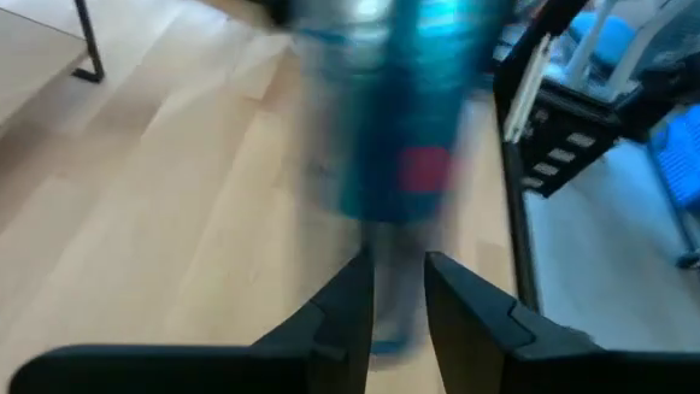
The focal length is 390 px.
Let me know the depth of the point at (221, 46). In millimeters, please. Somewhere near 503 millimeters.
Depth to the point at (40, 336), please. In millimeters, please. About 280 millimeters.
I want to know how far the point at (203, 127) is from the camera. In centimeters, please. The point at (203, 127) sits about 42 centimeters away.
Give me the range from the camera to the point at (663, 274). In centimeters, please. Somewhere near 173 centimeters.
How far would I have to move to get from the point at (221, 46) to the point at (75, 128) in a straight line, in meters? ~0.20 meters
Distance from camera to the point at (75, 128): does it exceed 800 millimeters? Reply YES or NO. NO
